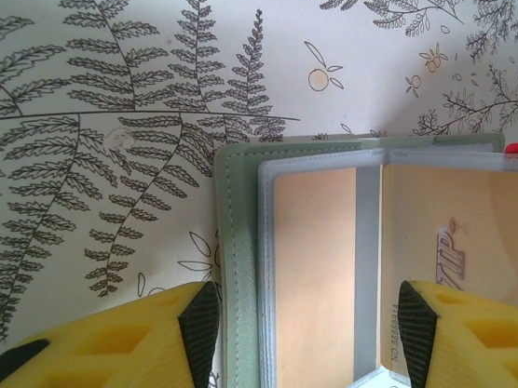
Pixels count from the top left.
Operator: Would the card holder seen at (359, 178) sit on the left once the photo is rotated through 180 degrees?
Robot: yes
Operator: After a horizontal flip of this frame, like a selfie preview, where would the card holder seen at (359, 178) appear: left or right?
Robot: left
